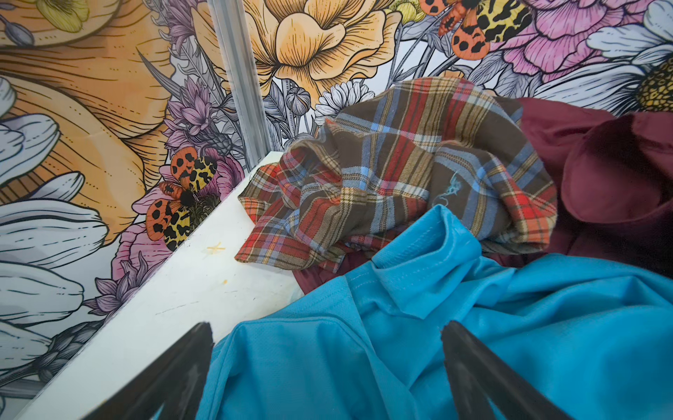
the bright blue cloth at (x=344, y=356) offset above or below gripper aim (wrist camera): 7.5 cm down.
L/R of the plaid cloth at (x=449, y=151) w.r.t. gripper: Right.
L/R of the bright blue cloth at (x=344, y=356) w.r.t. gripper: Right.
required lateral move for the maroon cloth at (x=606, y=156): Right.
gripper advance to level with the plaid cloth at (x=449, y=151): 13.4 cm.
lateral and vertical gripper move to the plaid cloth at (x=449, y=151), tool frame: 10.5 cm right, 3.5 cm up.
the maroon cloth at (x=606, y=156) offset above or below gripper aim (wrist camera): 3.6 cm up.
